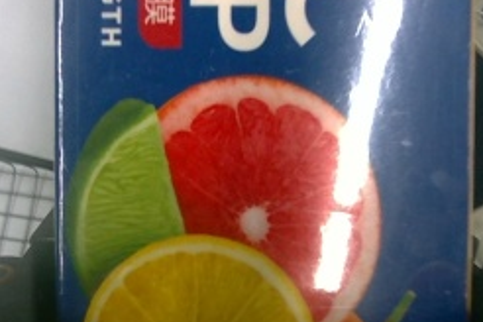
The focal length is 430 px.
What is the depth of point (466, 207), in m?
0.072
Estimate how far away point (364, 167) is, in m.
0.070
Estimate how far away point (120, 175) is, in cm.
7.0
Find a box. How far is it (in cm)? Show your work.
Location: (264, 93)
Endpoints: (59, 209), (468, 209)
Size in pixels = 468 - 59 = 409 px
Physical size ≈ 6.9 cm
Depth = focal length · physical size / size in pixels = 430 · 6.9 / 409 = 7.3 cm
